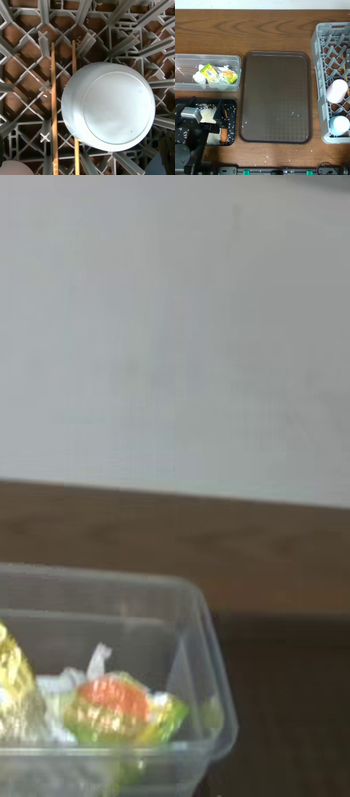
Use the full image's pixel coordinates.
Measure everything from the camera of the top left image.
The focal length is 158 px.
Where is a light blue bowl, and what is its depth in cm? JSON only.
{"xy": [108, 105], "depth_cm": 17.2}
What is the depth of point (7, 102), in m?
0.243
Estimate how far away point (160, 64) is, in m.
0.271
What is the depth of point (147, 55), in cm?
25.5
